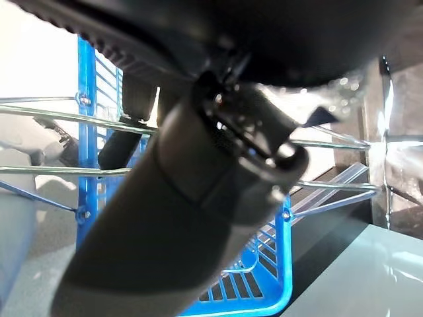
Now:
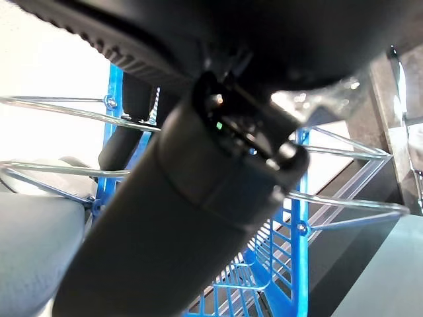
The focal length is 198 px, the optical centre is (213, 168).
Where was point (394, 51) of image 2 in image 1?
[388, 68]
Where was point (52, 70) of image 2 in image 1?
[40, 25]
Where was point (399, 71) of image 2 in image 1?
[389, 88]
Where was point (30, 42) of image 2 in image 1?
out of view
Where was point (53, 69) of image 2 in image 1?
[41, 24]
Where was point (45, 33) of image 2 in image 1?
out of view
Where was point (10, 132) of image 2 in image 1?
out of view
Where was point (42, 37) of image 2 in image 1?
out of view
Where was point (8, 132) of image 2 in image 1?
out of view
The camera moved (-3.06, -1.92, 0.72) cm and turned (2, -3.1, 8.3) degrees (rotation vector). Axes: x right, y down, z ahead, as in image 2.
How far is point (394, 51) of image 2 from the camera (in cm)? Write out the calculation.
In image 1: (388, 68)
Lens distortion: too large to triangulate
Depth by eye ≈ 82.6 cm
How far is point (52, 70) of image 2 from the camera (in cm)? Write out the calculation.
In image 1: (40, 25)
Lens distortion: too large to triangulate
Depth by eye ≈ 43.4 cm
